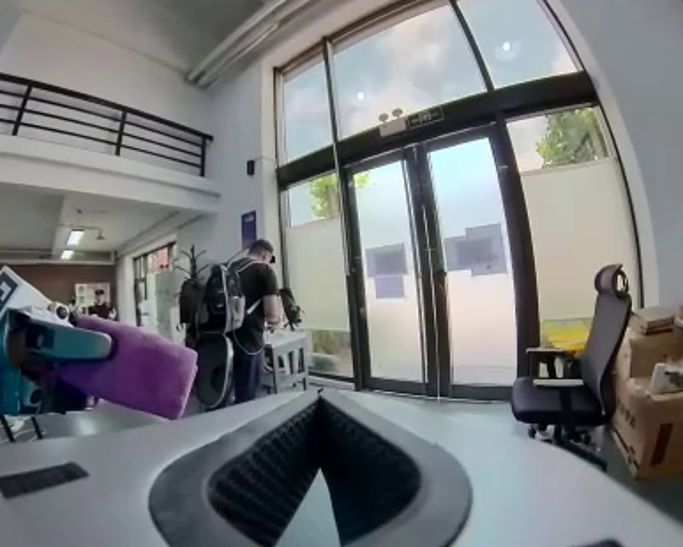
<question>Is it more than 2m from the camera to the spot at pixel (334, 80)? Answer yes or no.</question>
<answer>yes</answer>
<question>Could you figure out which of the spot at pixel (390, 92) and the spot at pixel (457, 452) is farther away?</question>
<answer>The spot at pixel (390, 92).</answer>
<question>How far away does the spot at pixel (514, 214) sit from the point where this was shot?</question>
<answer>Close to 2.13m.</answer>
